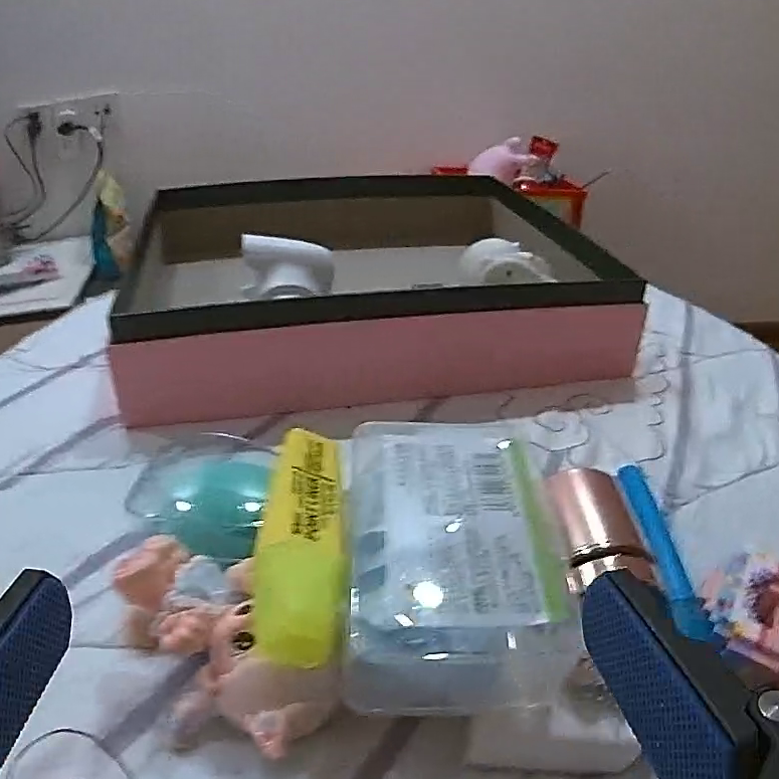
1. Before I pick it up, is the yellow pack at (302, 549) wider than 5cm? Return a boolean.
false
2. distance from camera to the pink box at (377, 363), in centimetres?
29.6cm
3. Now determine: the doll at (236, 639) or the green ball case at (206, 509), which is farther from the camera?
the green ball case
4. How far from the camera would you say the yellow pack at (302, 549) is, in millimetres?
162mm
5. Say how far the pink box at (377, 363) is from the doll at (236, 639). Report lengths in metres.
0.166m
